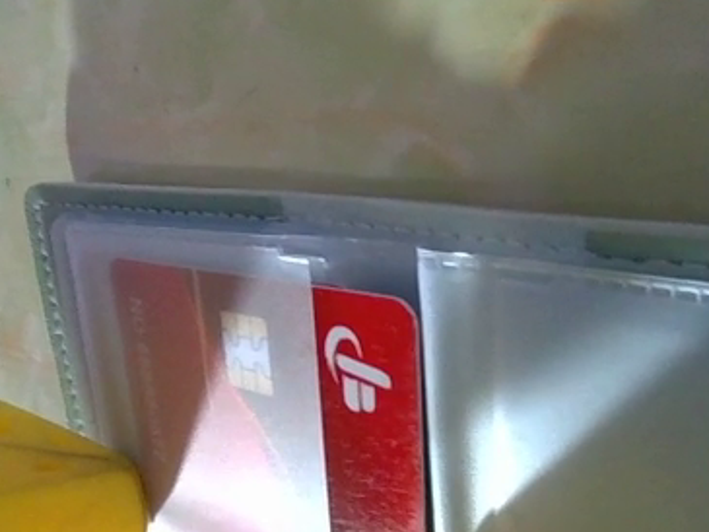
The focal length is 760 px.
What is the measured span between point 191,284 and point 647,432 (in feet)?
0.210

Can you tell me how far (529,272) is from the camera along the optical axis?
79 mm

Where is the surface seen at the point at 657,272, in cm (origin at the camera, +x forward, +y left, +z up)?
(7.2, -2.9, -0.1)

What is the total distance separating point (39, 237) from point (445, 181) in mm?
89

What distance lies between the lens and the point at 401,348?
0.284 feet

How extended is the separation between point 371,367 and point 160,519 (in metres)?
0.061

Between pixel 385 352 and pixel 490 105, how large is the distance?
0.030 m

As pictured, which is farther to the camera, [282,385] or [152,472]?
[152,472]

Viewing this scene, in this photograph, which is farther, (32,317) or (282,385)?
(32,317)

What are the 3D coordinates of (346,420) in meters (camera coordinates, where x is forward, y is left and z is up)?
(0.094, 0.001, -0.019)

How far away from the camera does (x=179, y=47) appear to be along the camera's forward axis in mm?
109

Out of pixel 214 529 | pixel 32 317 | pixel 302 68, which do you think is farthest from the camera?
pixel 32 317

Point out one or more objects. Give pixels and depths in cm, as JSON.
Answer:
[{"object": "red credit card", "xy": [373, 439], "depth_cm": 9.2}]

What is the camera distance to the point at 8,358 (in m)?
0.172

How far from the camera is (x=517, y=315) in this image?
0.258 feet

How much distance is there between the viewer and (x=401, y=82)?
0.087 m

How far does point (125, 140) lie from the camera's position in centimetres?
12.3

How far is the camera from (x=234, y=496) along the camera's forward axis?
4.40 inches
